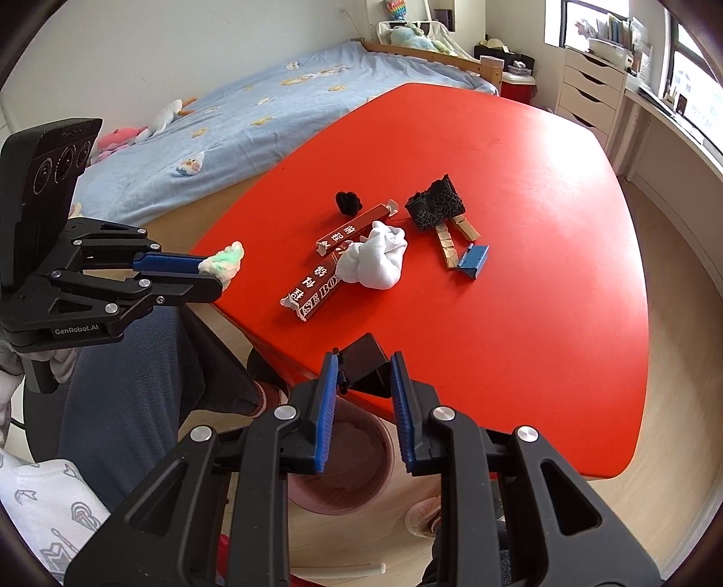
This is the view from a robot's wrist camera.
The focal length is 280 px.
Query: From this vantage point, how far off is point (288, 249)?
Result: 27.5 cm
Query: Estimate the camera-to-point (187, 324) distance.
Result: 29.5 cm
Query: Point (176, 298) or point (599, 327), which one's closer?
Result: point (176, 298)
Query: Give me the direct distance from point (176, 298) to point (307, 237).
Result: 16.9 cm
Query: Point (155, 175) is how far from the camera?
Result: 56.7 cm
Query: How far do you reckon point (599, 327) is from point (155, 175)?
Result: 94.8 cm
